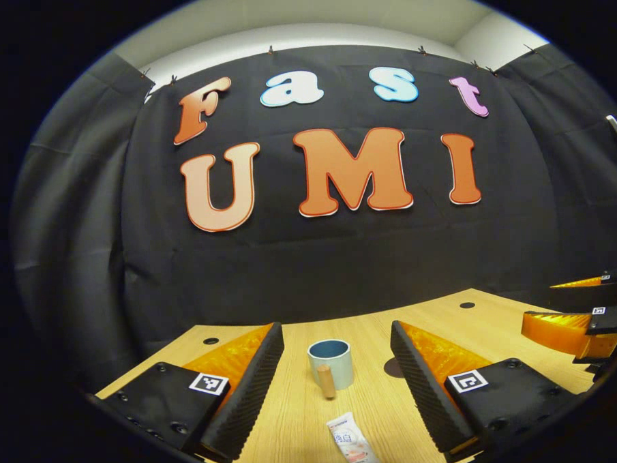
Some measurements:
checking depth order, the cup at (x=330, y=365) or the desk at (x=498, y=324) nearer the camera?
The cup.
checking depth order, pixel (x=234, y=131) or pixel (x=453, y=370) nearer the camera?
Pixel (x=453, y=370).
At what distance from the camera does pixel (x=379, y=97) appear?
73 cm.
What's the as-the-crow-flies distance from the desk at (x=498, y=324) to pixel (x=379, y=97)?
103 cm.
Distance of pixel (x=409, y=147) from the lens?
72 cm.
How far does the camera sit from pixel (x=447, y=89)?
69 cm.
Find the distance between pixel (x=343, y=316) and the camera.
72 cm.
